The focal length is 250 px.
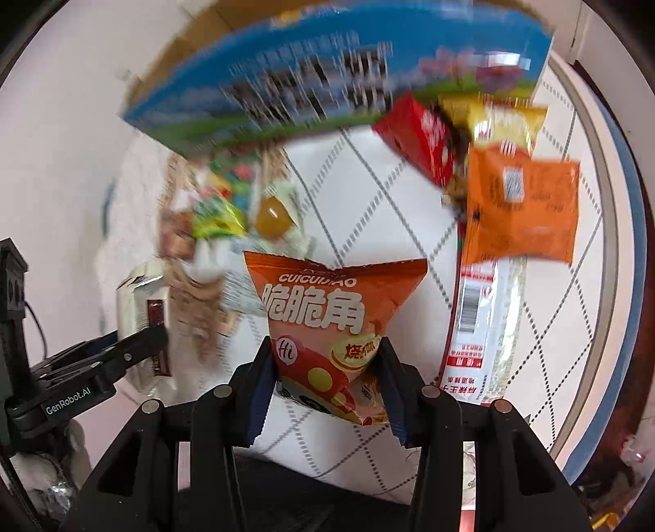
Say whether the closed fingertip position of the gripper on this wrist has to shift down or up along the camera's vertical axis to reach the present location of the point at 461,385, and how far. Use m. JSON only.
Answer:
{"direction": "down", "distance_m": 0.030}

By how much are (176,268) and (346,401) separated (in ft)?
0.75

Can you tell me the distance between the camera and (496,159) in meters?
0.11

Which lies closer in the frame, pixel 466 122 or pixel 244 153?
pixel 466 122

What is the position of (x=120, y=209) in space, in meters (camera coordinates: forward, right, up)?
(0.309, -0.333, 0.107)

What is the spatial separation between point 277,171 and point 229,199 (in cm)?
5.7

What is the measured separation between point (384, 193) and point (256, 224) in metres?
0.11

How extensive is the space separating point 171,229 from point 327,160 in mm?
187

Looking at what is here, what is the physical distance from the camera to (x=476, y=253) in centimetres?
12.7

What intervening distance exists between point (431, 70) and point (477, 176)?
2.61 inches

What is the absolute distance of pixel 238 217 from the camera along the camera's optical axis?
217mm

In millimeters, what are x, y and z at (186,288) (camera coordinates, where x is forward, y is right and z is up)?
(236, -142, -14)

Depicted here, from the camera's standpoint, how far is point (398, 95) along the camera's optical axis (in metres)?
0.12

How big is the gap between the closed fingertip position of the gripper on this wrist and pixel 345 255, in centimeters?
6.8

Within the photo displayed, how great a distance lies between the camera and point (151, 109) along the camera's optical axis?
13.0 centimetres

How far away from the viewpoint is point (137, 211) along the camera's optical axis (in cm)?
27.8

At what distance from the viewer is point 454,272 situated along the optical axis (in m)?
0.14

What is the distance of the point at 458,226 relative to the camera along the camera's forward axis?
0.470 ft

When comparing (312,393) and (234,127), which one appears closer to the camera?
(312,393)

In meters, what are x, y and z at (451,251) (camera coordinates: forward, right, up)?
(0.144, 0.080, 0.015)

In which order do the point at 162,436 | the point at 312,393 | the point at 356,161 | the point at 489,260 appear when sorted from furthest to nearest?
the point at 356,161 → the point at 489,260 → the point at 312,393 → the point at 162,436

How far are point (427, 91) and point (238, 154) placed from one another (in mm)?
179

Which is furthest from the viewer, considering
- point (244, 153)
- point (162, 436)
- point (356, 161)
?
point (244, 153)

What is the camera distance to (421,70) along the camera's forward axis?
97mm

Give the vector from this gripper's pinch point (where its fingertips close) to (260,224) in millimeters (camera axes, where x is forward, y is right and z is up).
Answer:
(75, -53, 78)

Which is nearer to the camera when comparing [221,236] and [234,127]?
[234,127]

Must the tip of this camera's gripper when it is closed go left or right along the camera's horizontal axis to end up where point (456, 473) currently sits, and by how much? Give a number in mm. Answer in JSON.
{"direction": "right", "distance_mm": 30}
